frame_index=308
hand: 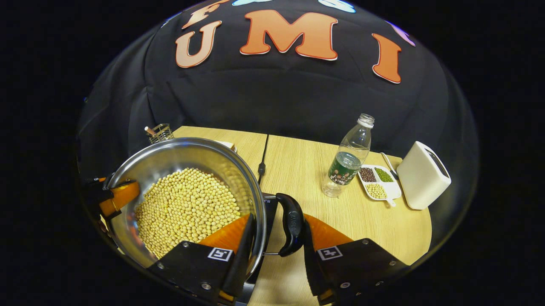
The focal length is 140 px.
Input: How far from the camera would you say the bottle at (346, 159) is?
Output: 0.213 m
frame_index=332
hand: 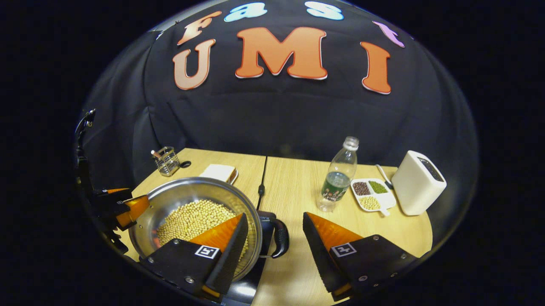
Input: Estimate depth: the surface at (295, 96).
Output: 0.407 m
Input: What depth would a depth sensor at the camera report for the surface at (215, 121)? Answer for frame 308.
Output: 0.521 m
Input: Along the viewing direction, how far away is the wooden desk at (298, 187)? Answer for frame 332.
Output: 0.364 m
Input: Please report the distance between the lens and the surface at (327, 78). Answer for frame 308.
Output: 0.340 m
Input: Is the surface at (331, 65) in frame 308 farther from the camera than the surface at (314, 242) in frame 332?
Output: yes
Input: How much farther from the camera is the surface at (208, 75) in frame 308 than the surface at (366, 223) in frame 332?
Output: 0.153 m
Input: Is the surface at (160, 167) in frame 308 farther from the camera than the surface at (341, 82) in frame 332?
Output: no
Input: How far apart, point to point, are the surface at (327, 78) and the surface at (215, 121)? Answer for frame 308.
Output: 0.459 m
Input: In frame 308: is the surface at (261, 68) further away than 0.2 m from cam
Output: yes
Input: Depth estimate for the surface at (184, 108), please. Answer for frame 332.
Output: 0.462 m
